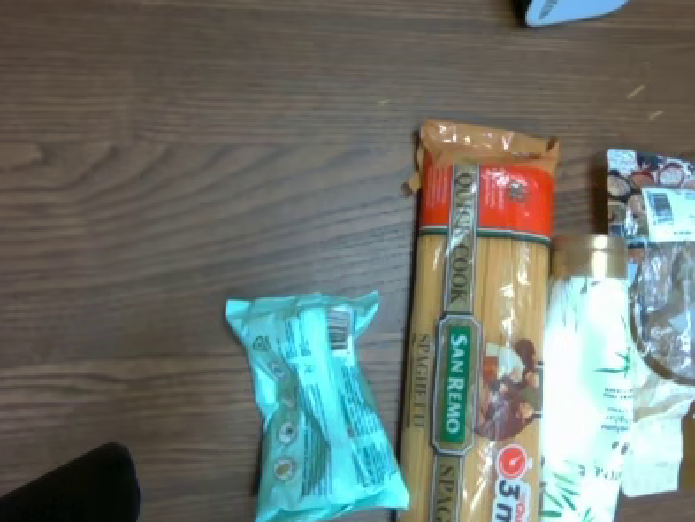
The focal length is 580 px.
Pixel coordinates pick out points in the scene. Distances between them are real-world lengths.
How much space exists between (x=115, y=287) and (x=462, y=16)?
0.285m

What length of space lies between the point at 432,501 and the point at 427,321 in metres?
0.101

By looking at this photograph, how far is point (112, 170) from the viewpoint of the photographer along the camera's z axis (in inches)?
13.86

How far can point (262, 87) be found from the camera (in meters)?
0.371

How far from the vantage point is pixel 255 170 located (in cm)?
36.2

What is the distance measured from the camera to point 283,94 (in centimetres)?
37.2

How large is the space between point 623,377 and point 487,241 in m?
0.119

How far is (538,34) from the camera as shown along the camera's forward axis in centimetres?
40.3

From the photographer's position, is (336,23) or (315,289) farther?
(336,23)

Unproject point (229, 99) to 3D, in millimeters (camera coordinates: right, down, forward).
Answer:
(-71, -98, 367)

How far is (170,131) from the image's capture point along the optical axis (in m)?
0.360

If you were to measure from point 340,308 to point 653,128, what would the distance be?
0.274 metres

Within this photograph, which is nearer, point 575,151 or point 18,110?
point 18,110

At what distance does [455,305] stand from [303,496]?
0.134 metres

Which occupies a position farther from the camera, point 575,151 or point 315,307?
point 575,151

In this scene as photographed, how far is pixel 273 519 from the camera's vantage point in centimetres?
31.1

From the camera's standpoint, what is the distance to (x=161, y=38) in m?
0.368

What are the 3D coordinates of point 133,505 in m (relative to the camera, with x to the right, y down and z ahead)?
(-0.036, 0.041, 0.102)

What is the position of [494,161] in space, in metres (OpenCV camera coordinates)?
(0.091, -0.061, 0.349)

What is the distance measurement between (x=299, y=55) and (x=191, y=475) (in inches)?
10.25

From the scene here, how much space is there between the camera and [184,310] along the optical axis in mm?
344
